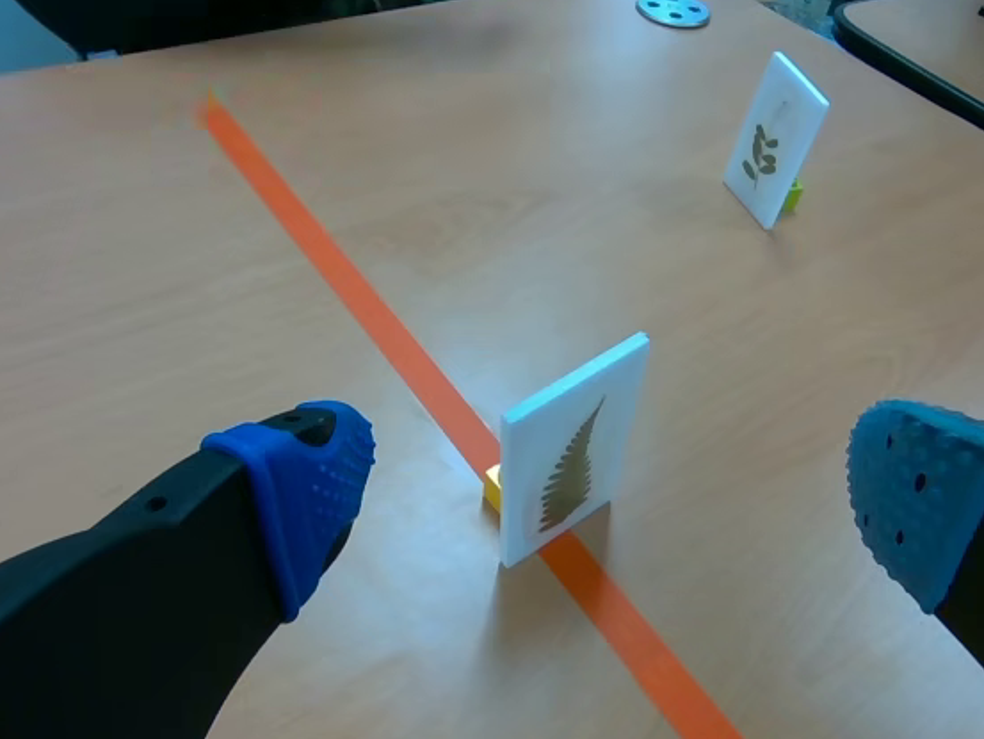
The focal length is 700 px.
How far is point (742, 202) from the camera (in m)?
0.502
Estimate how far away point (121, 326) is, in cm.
35.1
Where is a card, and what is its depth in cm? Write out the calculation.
Position in the image: (789, 109)
Edges: (745, 206), (803, 75)
Apparent size = √((803 - 745)² + (206 - 75)²) = 143 px
True size ≈ 9.2 cm
Depth = focal length × true size / apparent size = 700 × 9.2 / 143 = 45.0 cm
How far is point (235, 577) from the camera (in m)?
0.090
